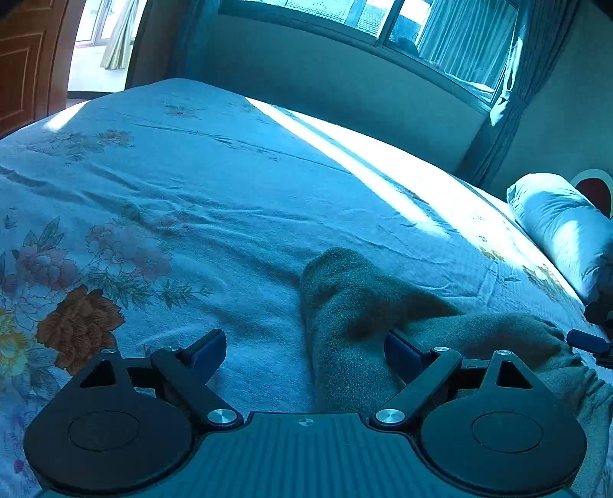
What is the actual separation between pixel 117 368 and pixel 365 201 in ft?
1.224

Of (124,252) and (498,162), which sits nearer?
(124,252)

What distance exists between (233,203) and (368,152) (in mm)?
524

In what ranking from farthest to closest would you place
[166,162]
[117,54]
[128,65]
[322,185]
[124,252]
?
[117,54] > [128,65] > [322,185] > [166,162] > [124,252]

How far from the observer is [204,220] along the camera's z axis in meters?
0.243

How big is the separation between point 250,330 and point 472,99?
70.99 inches

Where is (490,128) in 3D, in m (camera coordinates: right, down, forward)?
(1.069, -0.799, 1.268)

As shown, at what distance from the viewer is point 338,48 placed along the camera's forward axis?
110.6 centimetres

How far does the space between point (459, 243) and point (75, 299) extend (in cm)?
47.8

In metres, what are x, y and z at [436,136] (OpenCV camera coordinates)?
(0.724, -0.725, 1.370)

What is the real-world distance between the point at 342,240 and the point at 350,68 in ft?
4.293

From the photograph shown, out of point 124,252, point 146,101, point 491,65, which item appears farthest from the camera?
point 491,65

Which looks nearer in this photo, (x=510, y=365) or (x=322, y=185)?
(x=510, y=365)

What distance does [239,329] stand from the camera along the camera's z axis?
0.564 ft

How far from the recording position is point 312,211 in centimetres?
31.8

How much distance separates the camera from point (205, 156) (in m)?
0.352

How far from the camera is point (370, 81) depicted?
120.3 cm

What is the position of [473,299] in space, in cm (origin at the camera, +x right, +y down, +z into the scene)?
(19.3, 3.8, 29.0)

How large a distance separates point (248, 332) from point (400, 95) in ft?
4.960

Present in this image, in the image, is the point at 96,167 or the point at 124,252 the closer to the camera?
the point at 124,252

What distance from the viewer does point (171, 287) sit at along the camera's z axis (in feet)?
0.582

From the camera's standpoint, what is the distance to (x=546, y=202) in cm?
72.2

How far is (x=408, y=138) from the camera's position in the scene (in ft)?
4.493
